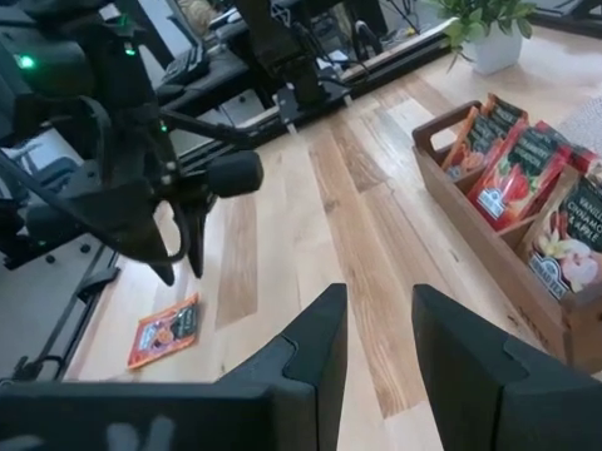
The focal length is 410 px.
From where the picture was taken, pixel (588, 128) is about 13.7 inches away.
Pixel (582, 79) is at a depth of 16.8 inches.
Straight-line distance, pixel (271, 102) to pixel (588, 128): 33.4 inches.
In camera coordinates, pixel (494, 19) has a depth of 18.6 inches.
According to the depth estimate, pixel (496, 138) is 12.5 inches from the camera.
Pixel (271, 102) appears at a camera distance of 42.9 inches.
